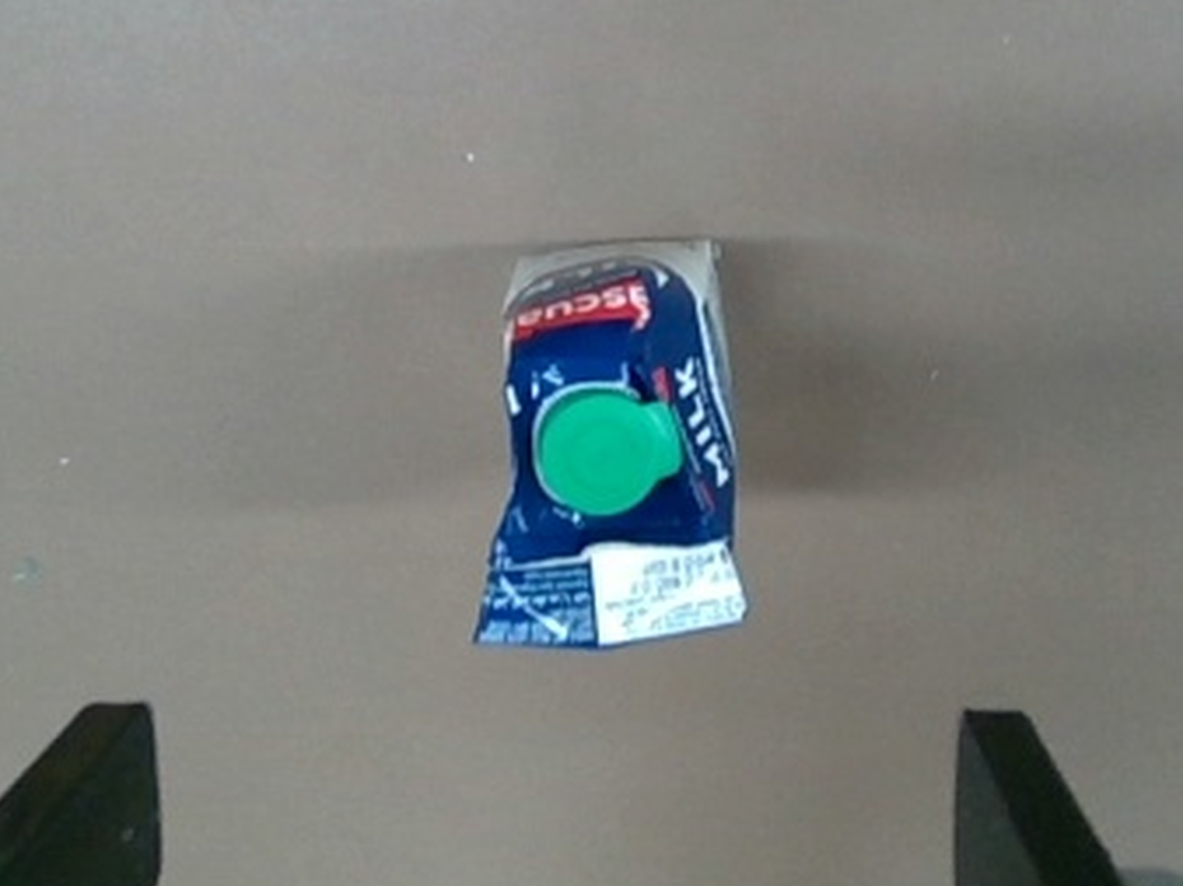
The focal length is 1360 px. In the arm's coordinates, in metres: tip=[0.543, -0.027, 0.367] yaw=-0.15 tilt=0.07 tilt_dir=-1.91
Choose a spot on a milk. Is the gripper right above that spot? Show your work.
Milk: at (617, 457)
Spot straight below the gripper: (609, 418)
Error right in the image: about 0.002 m
Error up in the image: about -0.010 m
Image right, in the arm's axes = (cos(yaw), sin(yaw)) = (cos(-0.15), sin(-0.15)) = (0.989, -0.149)
Image up, in the arm's axes = (-sin(yaw), cos(yaw)) = (0.149, 0.989)
Move = error right * image right + error up * image up = 0.002 * (0.989, -0.149) + (-0.010) * (0.149, 0.989) = (0.000, -0.010) m
Target = tip + move = (0.543, -0.027) + (0.000, -0.010) = (0.543, -0.037) m
Distance to move = sqrt(0.000^2 + (-0.010)^2) = 0.010 m
Lined up (within 0.02 m)? 0.010 < 0.02, so yes
